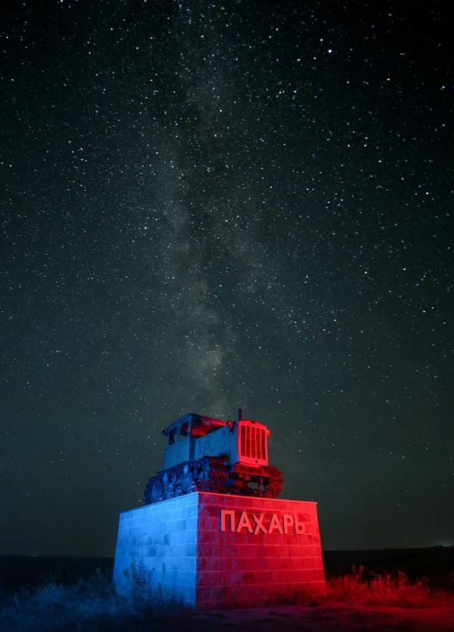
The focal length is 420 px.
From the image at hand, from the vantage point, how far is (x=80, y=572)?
5121 centimetres

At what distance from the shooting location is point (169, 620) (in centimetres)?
1002

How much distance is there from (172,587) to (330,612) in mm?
4982

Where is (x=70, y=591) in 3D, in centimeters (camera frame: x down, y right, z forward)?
(1133, -629, 1693)

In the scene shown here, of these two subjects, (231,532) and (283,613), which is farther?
(231,532)

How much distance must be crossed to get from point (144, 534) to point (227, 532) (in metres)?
4.45

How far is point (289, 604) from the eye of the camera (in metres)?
13.3

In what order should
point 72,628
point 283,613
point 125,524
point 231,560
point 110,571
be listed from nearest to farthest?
point 72,628 → point 283,613 → point 231,560 → point 125,524 → point 110,571

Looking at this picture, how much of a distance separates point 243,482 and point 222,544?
3.90 meters

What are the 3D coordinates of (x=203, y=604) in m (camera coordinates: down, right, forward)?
(8.43, -0.69, 12.17)

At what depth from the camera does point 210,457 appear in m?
17.1

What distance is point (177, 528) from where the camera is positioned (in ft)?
46.1

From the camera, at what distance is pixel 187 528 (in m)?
13.5

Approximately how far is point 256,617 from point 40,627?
16.5ft

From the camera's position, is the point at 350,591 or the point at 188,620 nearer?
the point at 188,620

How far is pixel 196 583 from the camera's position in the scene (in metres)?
12.3

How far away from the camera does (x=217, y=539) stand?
13361 mm

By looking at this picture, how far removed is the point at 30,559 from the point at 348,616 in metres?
83.6

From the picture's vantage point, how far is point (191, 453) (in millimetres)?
19421

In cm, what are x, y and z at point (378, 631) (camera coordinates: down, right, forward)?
(612, 285, 824)

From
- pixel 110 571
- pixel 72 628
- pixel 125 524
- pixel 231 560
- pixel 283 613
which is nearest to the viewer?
pixel 72 628

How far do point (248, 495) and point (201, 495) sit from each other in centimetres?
454

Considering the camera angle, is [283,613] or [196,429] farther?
[196,429]
